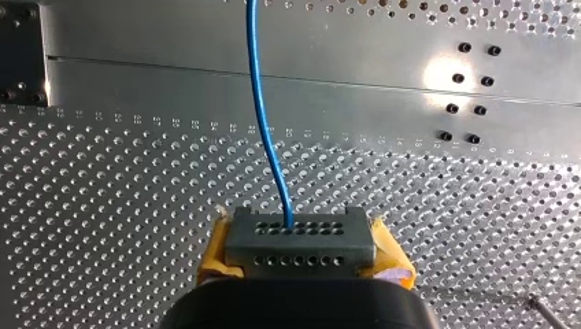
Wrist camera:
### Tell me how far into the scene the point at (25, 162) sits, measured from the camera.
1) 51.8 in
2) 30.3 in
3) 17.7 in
3

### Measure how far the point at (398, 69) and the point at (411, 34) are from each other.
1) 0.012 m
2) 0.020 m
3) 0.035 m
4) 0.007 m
3

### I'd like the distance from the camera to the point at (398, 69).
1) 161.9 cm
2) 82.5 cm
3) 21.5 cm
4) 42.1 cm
4

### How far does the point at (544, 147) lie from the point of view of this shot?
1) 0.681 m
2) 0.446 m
2

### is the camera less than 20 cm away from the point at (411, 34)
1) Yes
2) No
2

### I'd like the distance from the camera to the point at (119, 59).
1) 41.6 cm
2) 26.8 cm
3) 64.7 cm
1

